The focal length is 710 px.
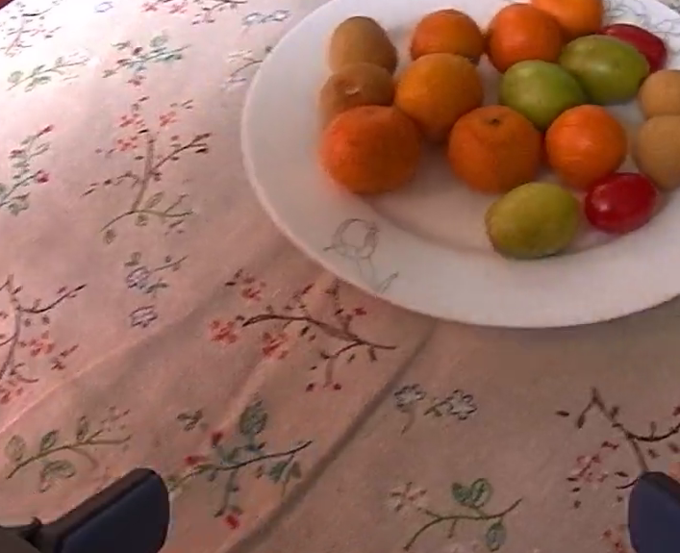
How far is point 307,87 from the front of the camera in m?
0.283

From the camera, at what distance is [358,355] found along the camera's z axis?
222 mm

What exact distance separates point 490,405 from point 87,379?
0.429 feet

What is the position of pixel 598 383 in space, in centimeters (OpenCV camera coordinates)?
(7.9, 3.2, 20.7)

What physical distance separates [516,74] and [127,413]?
179 millimetres

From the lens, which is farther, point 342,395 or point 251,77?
point 251,77

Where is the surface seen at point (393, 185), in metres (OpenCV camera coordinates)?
(0.018, -0.031, 0.245)

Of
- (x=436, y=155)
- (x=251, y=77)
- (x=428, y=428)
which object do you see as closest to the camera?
(x=428, y=428)

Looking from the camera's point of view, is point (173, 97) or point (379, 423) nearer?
point (379, 423)

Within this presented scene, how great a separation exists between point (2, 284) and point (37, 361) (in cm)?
4.4

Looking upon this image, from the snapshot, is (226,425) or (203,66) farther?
(203,66)

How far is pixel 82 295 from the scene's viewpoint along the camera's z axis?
25.0 cm

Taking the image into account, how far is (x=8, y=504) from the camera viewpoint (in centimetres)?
20.2

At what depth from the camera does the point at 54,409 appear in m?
0.221

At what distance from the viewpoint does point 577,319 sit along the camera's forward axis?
0.204 metres

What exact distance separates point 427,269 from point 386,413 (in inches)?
1.85

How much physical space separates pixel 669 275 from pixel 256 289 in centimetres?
13.6

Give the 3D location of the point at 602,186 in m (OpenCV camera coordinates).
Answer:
(0.086, -0.030, 0.224)

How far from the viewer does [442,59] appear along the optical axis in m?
0.249

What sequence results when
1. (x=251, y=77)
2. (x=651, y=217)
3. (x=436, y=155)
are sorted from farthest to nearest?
(x=251, y=77) > (x=436, y=155) > (x=651, y=217)

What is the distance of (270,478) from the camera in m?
0.201

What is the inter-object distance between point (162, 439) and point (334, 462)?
5.4 centimetres

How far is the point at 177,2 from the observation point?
0.360 meters
